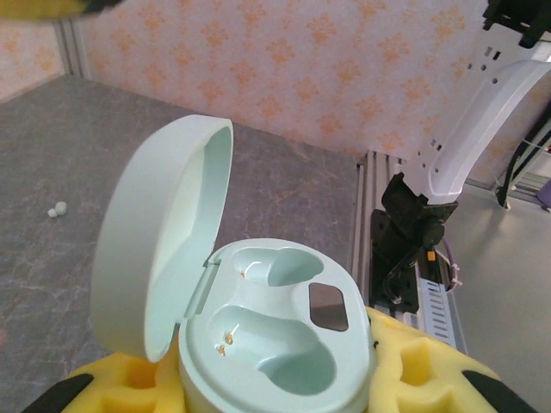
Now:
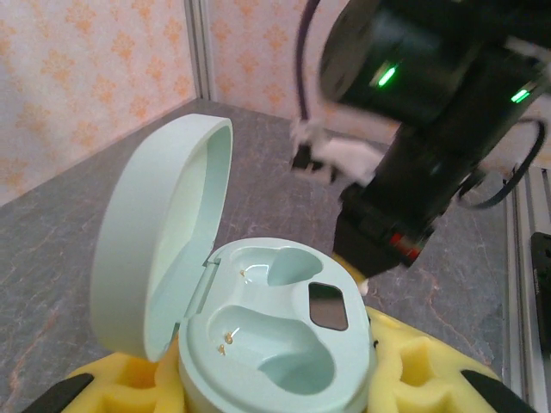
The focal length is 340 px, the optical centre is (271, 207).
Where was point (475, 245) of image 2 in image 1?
[330, 223]
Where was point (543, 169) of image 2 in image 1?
[386, 155]
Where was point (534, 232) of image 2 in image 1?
[374, 209]
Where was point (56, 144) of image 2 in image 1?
out of view
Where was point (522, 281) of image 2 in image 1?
[361, 250]
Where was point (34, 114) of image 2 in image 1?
out of view
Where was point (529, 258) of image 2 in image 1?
[368, 231]
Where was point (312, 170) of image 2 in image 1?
hidden
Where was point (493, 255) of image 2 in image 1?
[343, 231]
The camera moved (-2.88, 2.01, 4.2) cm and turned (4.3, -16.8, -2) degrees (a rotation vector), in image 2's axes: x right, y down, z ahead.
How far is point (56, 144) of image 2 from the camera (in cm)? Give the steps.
Same point in image 1: out of view, so can't triangulate
Depth ≈ 59.2 cm
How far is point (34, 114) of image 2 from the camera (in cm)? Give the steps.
Same point in image 1: out of view, so can't triangulate
Depth ≈ 54.7 cm
